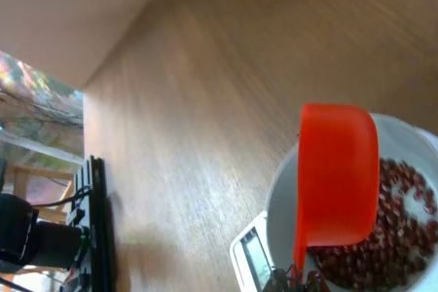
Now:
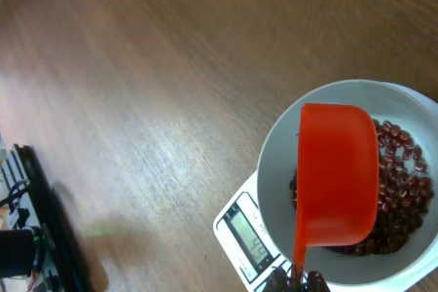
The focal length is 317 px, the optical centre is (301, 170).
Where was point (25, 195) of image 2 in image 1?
[86, 197]
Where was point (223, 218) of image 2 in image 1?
[240, 241]
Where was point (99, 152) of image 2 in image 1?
[153, 169]
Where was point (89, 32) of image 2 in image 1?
[170, 71]
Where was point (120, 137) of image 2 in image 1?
[172, 158]
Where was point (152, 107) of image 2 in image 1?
[204, 135]
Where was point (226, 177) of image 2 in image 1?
[252, 204]
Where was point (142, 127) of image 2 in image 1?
[192, 151]
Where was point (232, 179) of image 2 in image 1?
[257, 206]
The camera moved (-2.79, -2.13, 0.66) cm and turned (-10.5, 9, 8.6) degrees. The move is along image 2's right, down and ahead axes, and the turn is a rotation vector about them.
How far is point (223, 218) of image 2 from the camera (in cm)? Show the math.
In image 1: (240, 241)
Lens distortion: small
Corrected for the turn = (240, 241) rotated by (10.5, -9, -8.6) degrees = (196, 196)
Shift in x = 196 - 223 = -27 px
Pixels from centre = 196 - 301 = -105 px
Depth = (focal length × move right - pixels from centre × move ahead) / shift = (317 × (-2.79) - (-105) × 0.66) / (-27) = (-884.43 - (-69.3)) / (-27) = -815.13 / (-27) = 30.2 cm
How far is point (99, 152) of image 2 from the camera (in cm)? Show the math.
In image 1: (153, 169)
Lens distortion: small
Corrected for the turn = (153, 169) rotated by (10.5, -9, -8.6) degrees = (82, 136)
Shift in x = 82 - 99 = -17 px
Pixels from centre = 82 - 301 = -219 px
Depth = (focal length × move right - pixels from centre × move ahead) / shift = (317 × (-2.79) - (-219) × 0.66) / (-17) = (-884.43 - (-144.54)) / (-17) = -739.89 / (-17) = 43.5 cm
